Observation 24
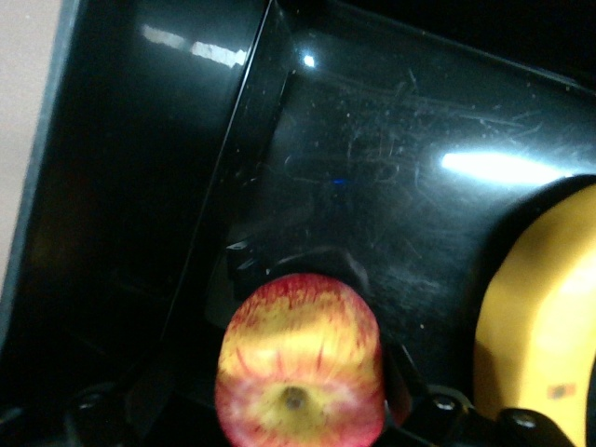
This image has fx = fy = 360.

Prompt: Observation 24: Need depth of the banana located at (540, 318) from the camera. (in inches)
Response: Roughly 5.3 inches

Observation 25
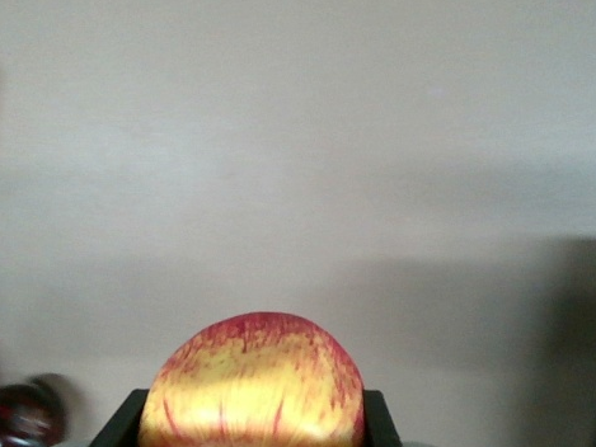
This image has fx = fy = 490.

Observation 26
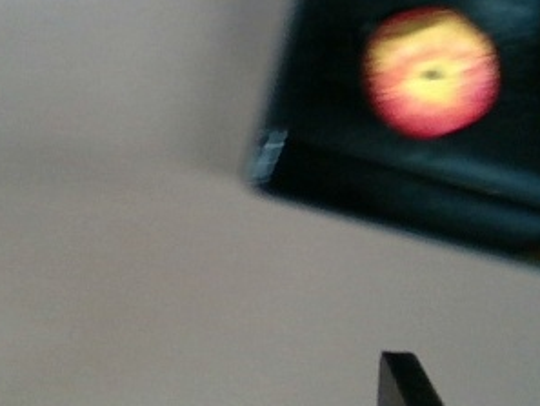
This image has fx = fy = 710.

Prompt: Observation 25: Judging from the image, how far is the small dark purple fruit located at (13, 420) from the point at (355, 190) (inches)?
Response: Roughly 10.3 inches

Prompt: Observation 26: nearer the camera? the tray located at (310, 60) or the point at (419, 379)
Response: The point at (419, 379)

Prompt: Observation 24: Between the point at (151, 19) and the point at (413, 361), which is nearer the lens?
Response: The point at (151, 19)

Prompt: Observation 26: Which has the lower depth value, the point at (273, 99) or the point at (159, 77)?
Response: The point at (273, 99)

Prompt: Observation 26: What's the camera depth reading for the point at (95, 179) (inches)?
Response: Roughly 19.2 inches

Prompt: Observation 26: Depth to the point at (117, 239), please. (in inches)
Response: Roughly 19.8 inches

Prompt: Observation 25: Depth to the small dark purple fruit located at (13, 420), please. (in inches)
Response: Roughly 11.9 inches

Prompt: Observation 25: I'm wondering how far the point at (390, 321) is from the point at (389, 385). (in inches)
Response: Roughly 1.7 inches

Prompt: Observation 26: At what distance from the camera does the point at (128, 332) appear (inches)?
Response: Roughly 20.7 inches

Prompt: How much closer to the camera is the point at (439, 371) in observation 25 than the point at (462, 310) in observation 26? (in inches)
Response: 7.0 inches

